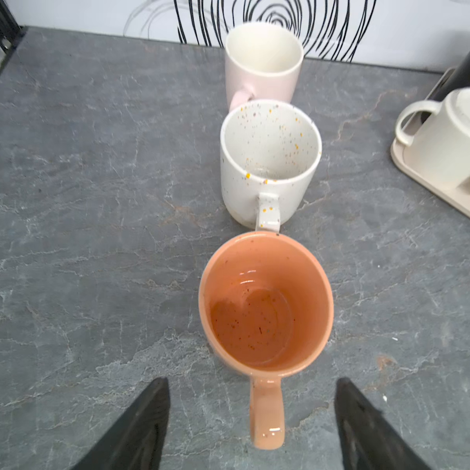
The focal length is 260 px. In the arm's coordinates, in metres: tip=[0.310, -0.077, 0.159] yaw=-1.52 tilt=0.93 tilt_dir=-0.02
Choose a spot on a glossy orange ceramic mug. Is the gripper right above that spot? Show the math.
Glossy orange ceramic mug: pixel (265, 310)
Where the gripper would land: (232, 384)
Offset right in the image ≈ 0.030 m
Offset up in the image ≈ 0.060 m
Image right, in the arm's axes = (cos(yaw), sin(yaw)) = (cos(-1.52), sin(-1.52)) = (0.051, -0.999)
Image up, in the arm's axes = (-sin(yaw), cos(yaw)) = (0.999, 0.051)
Move = offset right × image right + offset up × image up = 0.030 × (0.051, -0.999) + 0.060 × (0.999, 0.051) = (0.061, -0.027) m
Goal = tip + move = (0.310, -0.077) + (0.061, -0.027) = (0.371, -0.104) m
Distance to move = √(0.061² + (-0.027)²) = 0.067 m
Lined up (within 0.02 m)? 0.067 ≥ 0.02, so no
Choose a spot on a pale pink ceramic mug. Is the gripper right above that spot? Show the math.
Pale pink ceramic mug: pixel (261, 57)
Where the gripper would land: (232, 384)
Offset right in the image ≈ 0.021 m
Offset up in the image ≈ 0.308 m
Image right, in the arm's axes = (cos(yaw), sin(yaw)) = (cos(-1.52), sin(-1.52)) = (0.051, -0.999)
Image up, in the arm's axes = (-sin(yaw), cos(yaw)) = (0.999, 0.051)
Move = offset right × image right + offset up × image up = 0.021 × (0.051, -0.999) + 0.308 × (0.999, 0.051) = (0.309, -0.005) m
Goal = tip + move = (0.310, -0.077) + (0.309, -0.005) = (0.619, -0.082) m
Distance to move = √(0.309² + (-0.005)²) = 0.309 m
Lined up (within 0.02 m)? 0.309 ≥ 0.02, so no
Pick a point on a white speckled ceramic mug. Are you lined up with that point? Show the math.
White speckled ceramic mug: pixel (269, 155)
Where the gripper would land: (232, 384)
Offset right in the image ≈ 0.035 m
Offset up in the image ≈ 0.217 m
Image right, in the arm's axes = (cos(yaw), sin(yaw)) = (cos(-1.52), sin(-1.52)) = (0.051, -0.999)
Image up, in the arm's axes = (-sin(yaw), cos(yaw)) = (0.999, 0.051)
Move = offset right × image right + offset up × image up = 0.035 × (0.051, -0.999) + 0.217 × (0.999, 0.051) = (0.219, -0.024) m
Goal = tip + move = (0.310, -0.077) + (0.219, -0.024) = (0.529, -0.101) m
Distance to move = √(0.219² + (-0.024)²) = 0.220 m
Lined up (within 0.02 m)? 0.220 ≥ 0.02, so no
